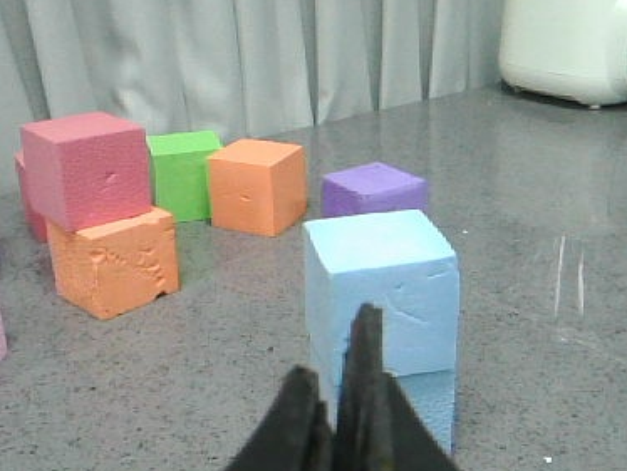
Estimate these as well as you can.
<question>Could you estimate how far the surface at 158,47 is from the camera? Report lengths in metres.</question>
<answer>Looking through the camera, the surface at 158,47 is about 0.84 m away.</answer>
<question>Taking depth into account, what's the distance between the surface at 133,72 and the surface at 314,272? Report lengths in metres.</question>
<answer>The surface at 314,272 lies at a distance from the surface at 133,72 of about 0.52 m.</answer>
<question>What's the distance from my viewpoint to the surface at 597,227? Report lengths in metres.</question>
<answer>In camera coordinates, the surface at 597,227 has a depth of 0.69 m.</answer>
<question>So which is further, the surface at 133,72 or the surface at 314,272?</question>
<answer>From the camera's viewpoint, the farther of the surface at 133,72 and the surface at 314,272 is the surface at 133,72.</answer>
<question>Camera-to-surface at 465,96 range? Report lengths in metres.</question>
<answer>In camera coordinates, the surface at 465,96 has a depth of 1.11 m.</answer>
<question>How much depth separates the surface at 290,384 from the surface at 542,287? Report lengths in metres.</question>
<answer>Relative to the surface at 290,384, the surface at 542,287 is further back by 0.47 m.</answer>
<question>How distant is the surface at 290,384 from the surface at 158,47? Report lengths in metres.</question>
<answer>The surface at 158,47 and the surface at 290,384 are 0.77 m apart.</answer>
